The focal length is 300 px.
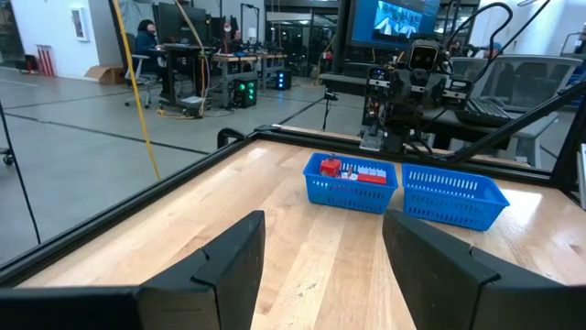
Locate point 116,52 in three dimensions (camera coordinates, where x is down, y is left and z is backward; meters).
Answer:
(-2.244, 3.474, -5.711)

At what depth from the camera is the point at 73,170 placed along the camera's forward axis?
7.832 feet

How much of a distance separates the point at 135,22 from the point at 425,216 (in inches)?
215.10

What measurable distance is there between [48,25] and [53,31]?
11.8 centimetres

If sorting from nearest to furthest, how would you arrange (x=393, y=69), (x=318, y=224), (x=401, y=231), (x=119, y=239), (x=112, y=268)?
(x=401, y=231) → (x=112, y=268) → (x=119, y=239) → (x=318, y=224) → (x=393, y=69)

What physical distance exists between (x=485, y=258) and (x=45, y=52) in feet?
24.21

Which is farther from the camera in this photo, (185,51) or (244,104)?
(244,104)

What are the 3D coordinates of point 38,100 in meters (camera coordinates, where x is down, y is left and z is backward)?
(-1.023, 3.869, -4.425)

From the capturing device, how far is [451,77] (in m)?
0.53

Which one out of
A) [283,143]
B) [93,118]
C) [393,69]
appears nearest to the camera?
[393,69]

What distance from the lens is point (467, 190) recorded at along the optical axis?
0.52m

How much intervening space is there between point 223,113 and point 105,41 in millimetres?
2991

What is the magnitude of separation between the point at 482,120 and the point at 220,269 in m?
1.00

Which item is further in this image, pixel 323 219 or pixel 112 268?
pixel 323 219

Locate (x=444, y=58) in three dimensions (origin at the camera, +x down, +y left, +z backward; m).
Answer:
(-0.201, -0.272, -0.538)

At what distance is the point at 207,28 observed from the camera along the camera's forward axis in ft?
13.79

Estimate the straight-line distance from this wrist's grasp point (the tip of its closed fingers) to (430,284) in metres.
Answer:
0.04

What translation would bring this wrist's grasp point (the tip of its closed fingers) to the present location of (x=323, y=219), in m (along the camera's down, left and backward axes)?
(0.061, -0.034, -0.354)

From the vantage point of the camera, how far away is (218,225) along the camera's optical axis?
42.7cm

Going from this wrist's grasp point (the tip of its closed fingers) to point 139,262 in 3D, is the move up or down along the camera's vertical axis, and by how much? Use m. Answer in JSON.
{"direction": "down", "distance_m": 0.091}

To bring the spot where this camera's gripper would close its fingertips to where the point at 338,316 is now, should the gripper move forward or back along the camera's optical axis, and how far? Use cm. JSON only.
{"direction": "forward", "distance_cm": 18.6}

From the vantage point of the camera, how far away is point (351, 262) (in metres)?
0.37

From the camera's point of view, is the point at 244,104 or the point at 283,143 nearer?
the point at 283,143

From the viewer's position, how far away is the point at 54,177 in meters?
2.27

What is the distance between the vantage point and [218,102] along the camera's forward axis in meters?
4.96

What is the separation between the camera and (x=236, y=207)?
0.48m

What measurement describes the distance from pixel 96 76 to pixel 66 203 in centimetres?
471.4
